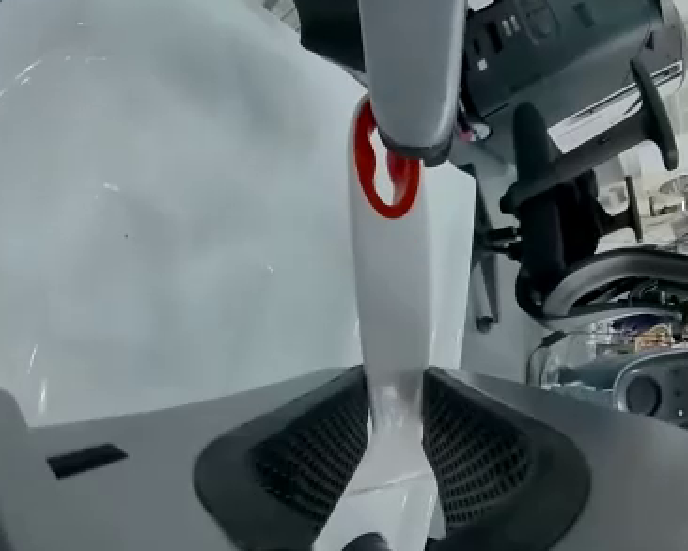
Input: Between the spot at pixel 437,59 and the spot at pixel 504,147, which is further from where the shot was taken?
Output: The spot at pixel 504,147
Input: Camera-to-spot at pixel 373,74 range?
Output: 69 millimetres
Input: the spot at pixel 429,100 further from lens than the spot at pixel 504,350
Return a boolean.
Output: False
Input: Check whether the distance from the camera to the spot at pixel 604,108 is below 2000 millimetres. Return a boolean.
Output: True
